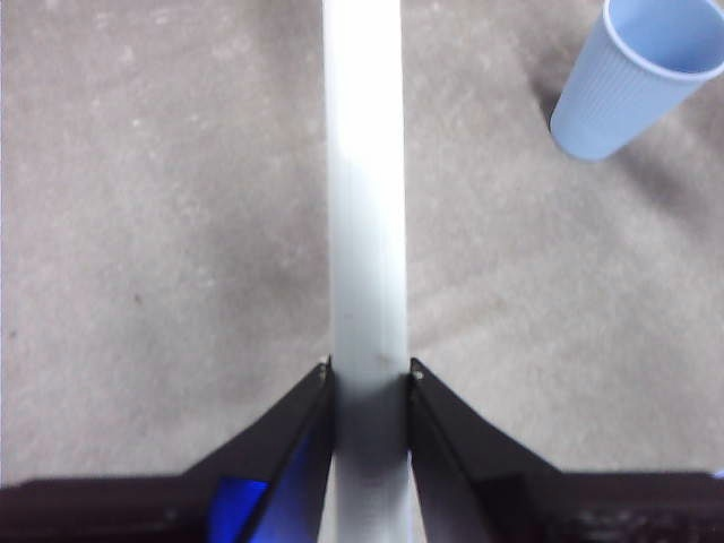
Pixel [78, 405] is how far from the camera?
0.303 m
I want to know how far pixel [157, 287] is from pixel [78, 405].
0.082 m
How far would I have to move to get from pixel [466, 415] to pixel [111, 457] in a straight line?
0.268 m
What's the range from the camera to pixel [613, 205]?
0.388 m
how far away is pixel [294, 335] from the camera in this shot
0.330 m
